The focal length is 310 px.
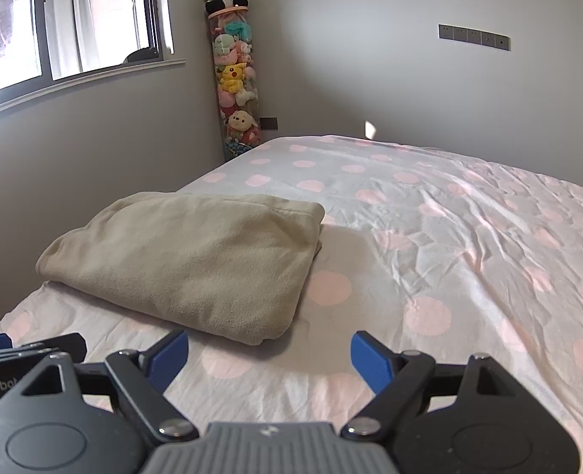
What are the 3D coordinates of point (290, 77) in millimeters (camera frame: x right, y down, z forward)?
(7, -1042, 1900)

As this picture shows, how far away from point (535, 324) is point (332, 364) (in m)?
0.317

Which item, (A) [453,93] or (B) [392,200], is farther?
(A) [453,93]

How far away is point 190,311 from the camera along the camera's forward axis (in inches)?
14.60

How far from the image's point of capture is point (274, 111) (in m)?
2.077

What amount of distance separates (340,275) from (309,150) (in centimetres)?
67.5

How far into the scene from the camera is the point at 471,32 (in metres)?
1.311

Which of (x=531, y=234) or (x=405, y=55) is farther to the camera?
(x=405, y=55)

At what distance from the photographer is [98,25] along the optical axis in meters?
1.889

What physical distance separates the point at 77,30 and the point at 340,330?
2869mm

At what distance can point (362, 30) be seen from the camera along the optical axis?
1.569 m

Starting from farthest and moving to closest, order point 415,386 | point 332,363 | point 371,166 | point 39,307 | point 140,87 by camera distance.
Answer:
point 140,87 > point 371,166 > point 39,307 > point 332,363 > point 415,386

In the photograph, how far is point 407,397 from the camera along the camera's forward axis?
0.066 metres

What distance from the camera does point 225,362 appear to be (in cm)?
35.7

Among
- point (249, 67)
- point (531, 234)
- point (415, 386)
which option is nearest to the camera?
point (415, 386)

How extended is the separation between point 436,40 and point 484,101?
1.443 ft

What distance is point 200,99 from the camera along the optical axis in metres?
1.838

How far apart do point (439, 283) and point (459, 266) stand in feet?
0.214

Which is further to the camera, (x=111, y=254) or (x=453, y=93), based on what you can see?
(x=453, y=93)

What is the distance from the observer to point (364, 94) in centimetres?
178.2

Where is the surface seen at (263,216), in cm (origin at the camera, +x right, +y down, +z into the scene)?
(-4.4, -3.2, 50.5)

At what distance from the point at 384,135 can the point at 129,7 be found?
2510 millimetres

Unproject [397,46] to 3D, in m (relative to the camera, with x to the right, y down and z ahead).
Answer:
(0.629, -1.109, 1.544)
